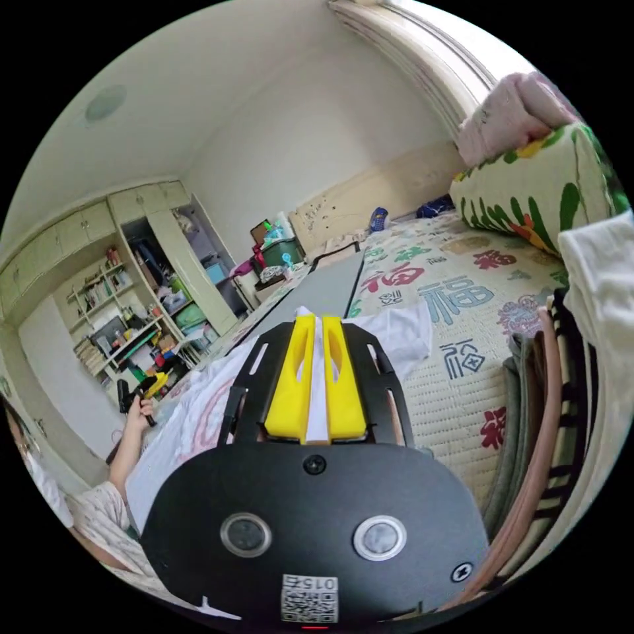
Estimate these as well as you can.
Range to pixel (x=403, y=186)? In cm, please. roughly 224.0 centimeters
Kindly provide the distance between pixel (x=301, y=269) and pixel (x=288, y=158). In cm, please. roughly 217.4 centimeters
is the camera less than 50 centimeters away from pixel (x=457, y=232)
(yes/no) no
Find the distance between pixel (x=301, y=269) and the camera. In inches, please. roughly 105.8 inches
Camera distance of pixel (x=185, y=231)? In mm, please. roughly 3449 millimeters
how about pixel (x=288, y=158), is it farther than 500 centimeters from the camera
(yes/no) no
